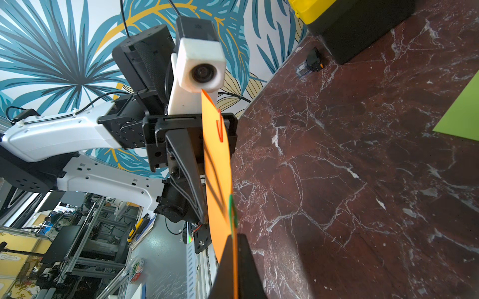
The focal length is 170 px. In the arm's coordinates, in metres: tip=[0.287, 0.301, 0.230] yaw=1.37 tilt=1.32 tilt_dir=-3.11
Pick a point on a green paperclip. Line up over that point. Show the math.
Green paperclip: pixel (233, 212)
Going straight down, the gripper lands at: (353, 287)
Offset right in the picture ≈ 0.013 m (as if seen from straight overhead; perspective puts the point's pixel left of the landing spot)
Offset up in the picture ≈ 0.008 m
Picture right, in the arm's axes = (cos(yaw), sin(yaw)) = (cos(1.37), sin(1.37)) = (0.199, 0.980)
Picture up, in the arm's axes = (-sin(yaw), cos(yaw)) = (-0.980, 0.199)
Move = offset right * picture right + offset up * picture up = 0.013 * (0.199, 0.980) + 0.008 * (-0.980, 0.199) = (-0.005, 0.014) m
Target = tip + move = (0.287, 0.301) + (-0.005, 0.014) = (0.282, 0.315) m
Length of the move = sqrt((-0.005)^2 + 0.014^2) = 0.015 m
Lined up before moving (within 0.02 m)? 0.015 < 0.02, so yes
